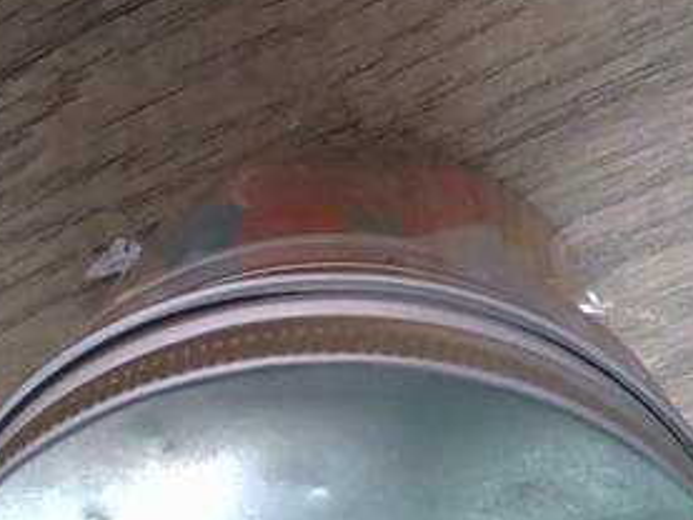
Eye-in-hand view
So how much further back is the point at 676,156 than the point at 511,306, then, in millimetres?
50
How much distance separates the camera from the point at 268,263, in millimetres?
96
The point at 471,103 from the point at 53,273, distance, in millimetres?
71
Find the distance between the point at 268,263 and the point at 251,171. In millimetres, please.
54
